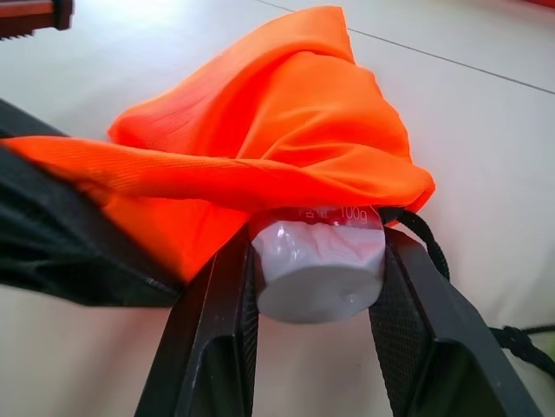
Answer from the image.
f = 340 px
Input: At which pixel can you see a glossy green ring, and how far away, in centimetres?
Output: Not found.
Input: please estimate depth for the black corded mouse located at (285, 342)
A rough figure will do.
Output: No black corded mouse in this image.
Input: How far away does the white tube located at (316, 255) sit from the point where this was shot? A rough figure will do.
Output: ~7 centimetres.
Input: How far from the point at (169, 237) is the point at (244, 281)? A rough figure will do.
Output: ~3 centimetres.
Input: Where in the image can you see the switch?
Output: Not in this picture.
